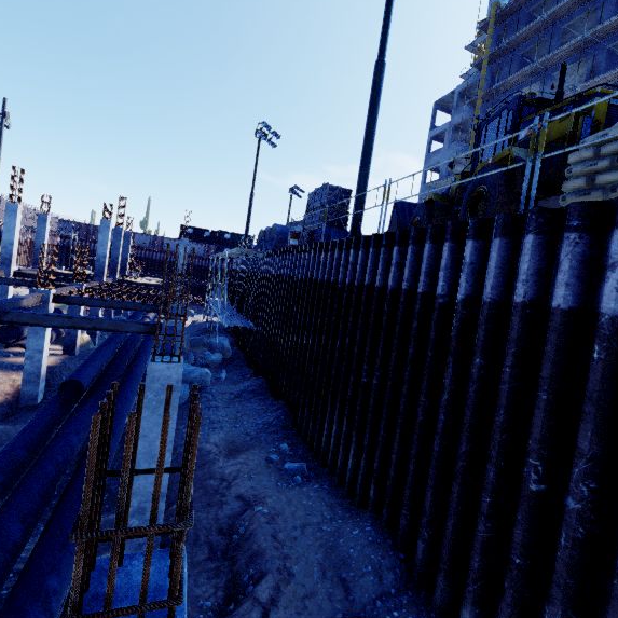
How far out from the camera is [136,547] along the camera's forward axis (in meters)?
6.59

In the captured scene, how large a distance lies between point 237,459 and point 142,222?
62174 millimetres

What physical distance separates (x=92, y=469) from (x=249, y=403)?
12.9 meters

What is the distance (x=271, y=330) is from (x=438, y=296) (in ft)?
35.3

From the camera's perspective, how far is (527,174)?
4846mm

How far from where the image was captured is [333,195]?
1396 cm

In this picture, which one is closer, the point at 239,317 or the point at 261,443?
the point at 261,443

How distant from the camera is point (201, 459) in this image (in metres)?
9.87

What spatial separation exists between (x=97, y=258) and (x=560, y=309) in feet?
84.5

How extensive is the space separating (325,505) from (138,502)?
3687mm

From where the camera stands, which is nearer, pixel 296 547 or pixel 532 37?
pixel 296 547

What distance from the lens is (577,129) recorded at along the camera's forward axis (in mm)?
6383

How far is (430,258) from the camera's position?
617 cm

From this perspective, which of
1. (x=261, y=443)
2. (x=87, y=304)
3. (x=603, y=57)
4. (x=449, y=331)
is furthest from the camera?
(x=603, y=57)

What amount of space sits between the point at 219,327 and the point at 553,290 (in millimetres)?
26251

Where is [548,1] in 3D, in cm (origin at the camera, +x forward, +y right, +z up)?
(3125, 2274, 2920)

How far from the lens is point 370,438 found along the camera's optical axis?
24.3 feet

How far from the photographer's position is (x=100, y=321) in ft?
34.7

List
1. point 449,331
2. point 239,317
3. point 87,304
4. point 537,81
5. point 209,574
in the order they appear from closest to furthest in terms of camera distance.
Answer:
point 449,331 → point 209,574 → point 87,304 → point 239,317 → point 537,81

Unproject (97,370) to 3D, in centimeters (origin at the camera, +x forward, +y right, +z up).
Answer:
(1257, -755, -217)

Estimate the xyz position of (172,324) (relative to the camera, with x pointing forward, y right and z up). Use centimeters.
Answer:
(1101, -432, -46)

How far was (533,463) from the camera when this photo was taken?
4081 millimetres

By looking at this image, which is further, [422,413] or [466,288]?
[422,413]
